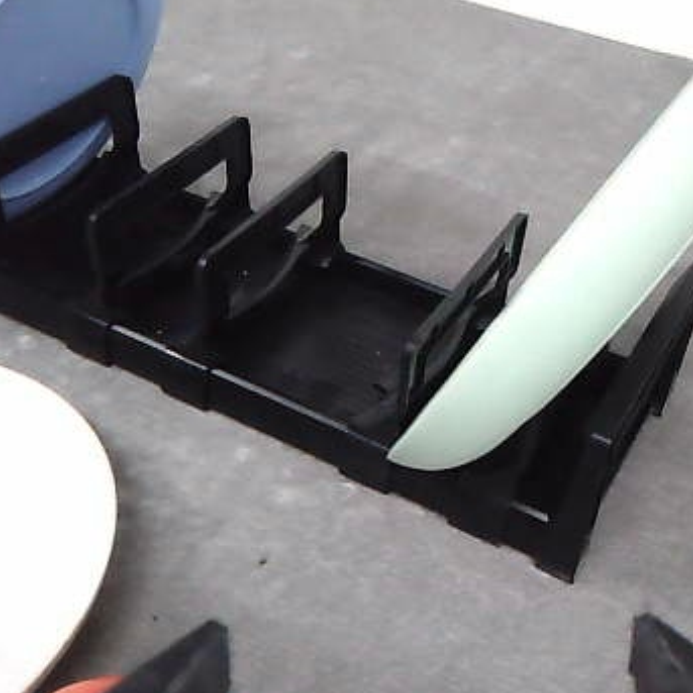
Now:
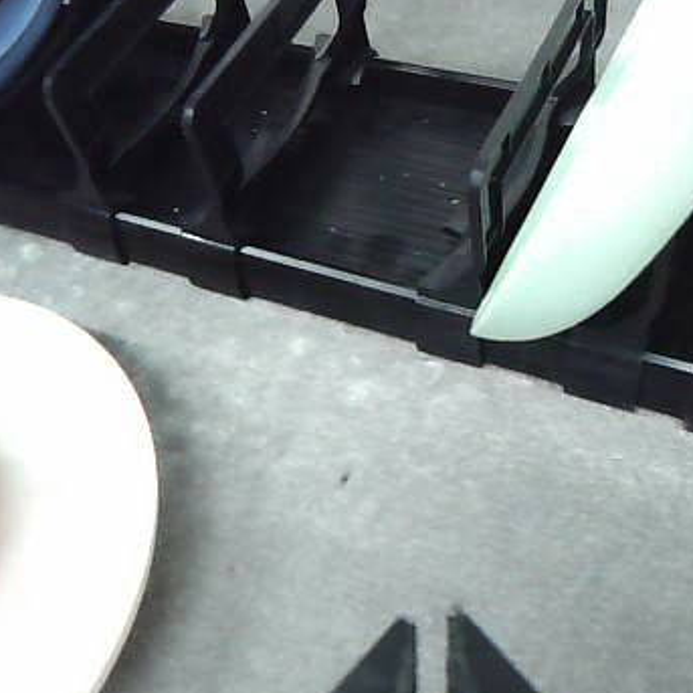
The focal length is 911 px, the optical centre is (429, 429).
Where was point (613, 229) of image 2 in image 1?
[498, 394]
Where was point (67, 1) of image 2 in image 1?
[100, 155]
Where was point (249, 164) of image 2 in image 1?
[231, 309]
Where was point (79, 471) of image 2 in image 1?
[40, 521]
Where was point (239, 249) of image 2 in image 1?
[210, 370]
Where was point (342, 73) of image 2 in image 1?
[314, 257]
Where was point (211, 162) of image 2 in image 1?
[208, 300]
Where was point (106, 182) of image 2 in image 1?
[109, 300]
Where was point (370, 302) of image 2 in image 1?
[308, 429]
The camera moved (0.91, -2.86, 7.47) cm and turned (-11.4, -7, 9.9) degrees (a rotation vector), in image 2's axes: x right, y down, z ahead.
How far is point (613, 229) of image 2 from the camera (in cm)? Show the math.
Same point in image 1: (498, 394)
Lens distortion: small
Corrected for the turn = (498, 394) rotated by (11.4, 7, -9.9) degrees = (592, 185)
Shift in y = 185 - 229 = -44 px
Pixels from centre = 185 - 429 = -244 px
Depth = (focal length * move down - pixels from centre * move ahead) / shift = (911 * (-2.86) - (-244) * 7.47) / (-44) = (-2605.46 - (-1822.68)) / (-44) = -782.78 / (-44) = 17.8 cm
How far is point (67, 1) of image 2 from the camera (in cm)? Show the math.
Same point in image 1: (100, 155)
Lens distortion: small
Corrected for the turn = (100, 155) rotated by (11.4, 7, -9.9) degrees = (142, 14)
Shift in x = 142 - 67 = 75 px
Pixels from centre = 142 - 429 = -287 px
Depth = (focal length * move right - pixels from centre * move ahead) / shift = (911 * 0.91 - (-287) * 7.47) / 75 = (829.01 - (-2143.89)) / 75 = 2972.9 / 75 = 39.6 cm
